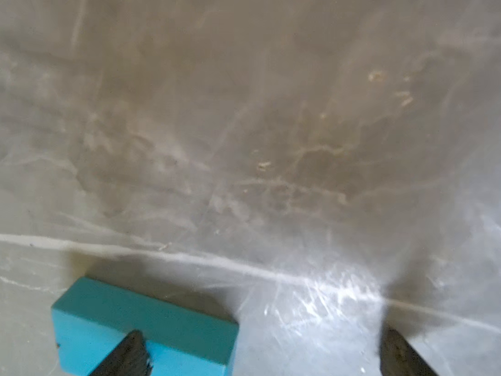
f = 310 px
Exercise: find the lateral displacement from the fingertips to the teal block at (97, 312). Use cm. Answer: 5.1 centimeters left.
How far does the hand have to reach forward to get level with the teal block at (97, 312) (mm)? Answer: ~9 millimeters.
